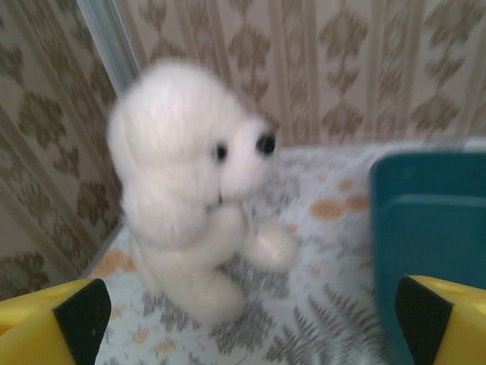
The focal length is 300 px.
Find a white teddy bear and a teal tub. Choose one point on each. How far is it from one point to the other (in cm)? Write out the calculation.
White teddy bear: pixel (190, 213), depth ≈ 20.6 cm
Teal tub: pixel (433, 228), depth ≈ 31.4 cm
Offset across the image ≈ 24.1 cm
Depth offset = 31.4 − 20.6 = 10.8 cm
Straight-line distance = √(offset across the image² + depth offset²) = √(24.1² + 10.8²) = 26.4 cm
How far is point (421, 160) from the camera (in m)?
0.32
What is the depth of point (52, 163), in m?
0.39
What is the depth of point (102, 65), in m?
0.48
